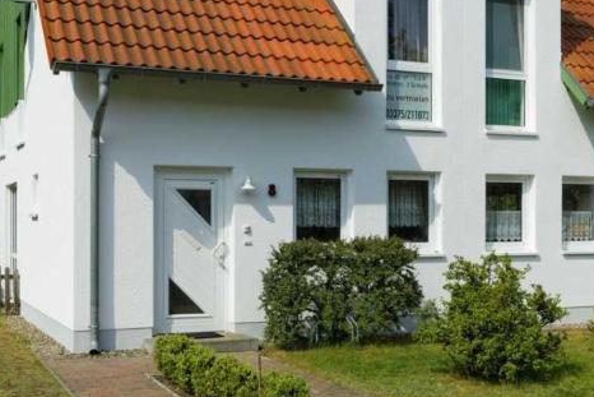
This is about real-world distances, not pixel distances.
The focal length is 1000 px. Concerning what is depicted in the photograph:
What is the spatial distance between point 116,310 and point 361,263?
3094mm

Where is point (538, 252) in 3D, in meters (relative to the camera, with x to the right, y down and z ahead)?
(3.66, 0.81, 15.10)

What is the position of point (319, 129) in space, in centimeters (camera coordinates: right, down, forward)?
(31, -94, 1364)

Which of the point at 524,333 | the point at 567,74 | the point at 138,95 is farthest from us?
the point at 567,74

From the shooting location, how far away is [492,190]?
49.4ft

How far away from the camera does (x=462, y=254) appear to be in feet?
47.6

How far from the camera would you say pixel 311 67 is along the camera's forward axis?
42.8 feet

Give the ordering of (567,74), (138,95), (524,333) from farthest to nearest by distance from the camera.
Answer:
(567,74)
(138,95)
(524,333)

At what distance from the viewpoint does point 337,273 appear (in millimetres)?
12906

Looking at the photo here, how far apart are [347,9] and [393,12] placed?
2.41 ft

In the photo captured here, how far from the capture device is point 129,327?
12.8 meters

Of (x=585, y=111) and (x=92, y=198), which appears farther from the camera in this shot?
(x=585, y=111)

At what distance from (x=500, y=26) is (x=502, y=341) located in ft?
20.3

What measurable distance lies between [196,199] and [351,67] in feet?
8.81

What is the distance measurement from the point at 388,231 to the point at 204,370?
16.9 feet

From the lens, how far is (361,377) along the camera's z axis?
11.1 metres

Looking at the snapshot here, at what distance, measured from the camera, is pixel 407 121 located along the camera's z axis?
46.7ft

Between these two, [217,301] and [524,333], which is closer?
[524,333]

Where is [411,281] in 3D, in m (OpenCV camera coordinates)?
(1.50, 1.08, 13.24)

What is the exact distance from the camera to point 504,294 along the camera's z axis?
1079 cm

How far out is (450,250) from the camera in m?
14.4

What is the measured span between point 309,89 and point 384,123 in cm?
122

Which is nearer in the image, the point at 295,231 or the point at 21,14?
the point at 295,231
